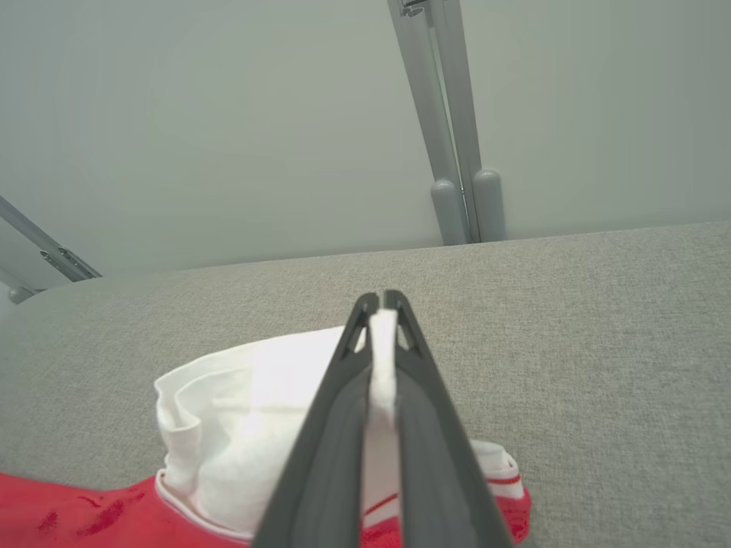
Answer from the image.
[INFO] the spot at pixel (312, 162) depth beyond the spot at pixel (37, 504): 15 inches
[INFO] the spot at pixel (1, 225) depth beyond the spot at pixel (656, 121): 16 inches
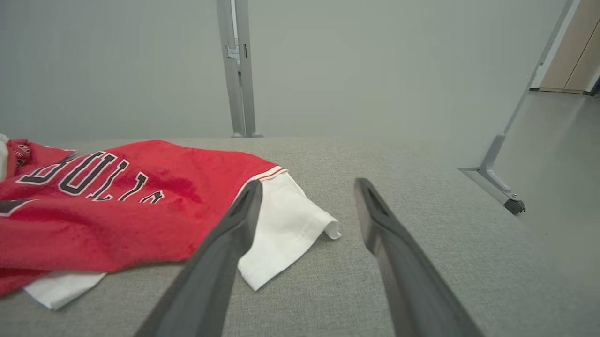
[INFO] the spot at pixel (276, 96) depth beyond the spot at pixel (402, 172): 14 inches
